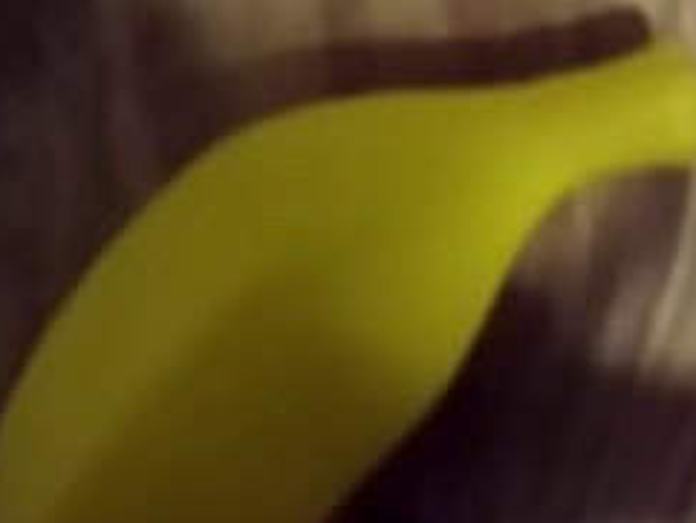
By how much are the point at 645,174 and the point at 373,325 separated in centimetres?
3.9

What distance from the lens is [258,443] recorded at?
0.096 m

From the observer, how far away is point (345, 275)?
9.5 centimetres

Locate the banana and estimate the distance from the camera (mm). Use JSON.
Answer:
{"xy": [252, 431], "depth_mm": 95}

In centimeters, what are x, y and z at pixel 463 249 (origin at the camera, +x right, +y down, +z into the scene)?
(1.0, -0.1, 9.8)

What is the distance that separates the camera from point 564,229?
120 millimetres

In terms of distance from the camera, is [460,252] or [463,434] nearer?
[460,252]

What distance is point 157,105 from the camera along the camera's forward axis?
112mm

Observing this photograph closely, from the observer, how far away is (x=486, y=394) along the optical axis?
0.129 meters

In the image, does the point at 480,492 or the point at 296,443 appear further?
the point at 480,492

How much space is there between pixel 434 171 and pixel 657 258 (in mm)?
37

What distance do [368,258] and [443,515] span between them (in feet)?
0.174

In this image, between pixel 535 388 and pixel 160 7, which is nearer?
pixel 160 7

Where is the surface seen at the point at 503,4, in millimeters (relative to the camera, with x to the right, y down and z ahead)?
(16, -25, 109)

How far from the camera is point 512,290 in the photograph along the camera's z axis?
123 millimetres

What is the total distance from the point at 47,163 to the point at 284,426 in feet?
0.130

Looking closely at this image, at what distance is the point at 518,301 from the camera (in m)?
0.124

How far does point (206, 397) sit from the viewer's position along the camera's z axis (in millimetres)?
94
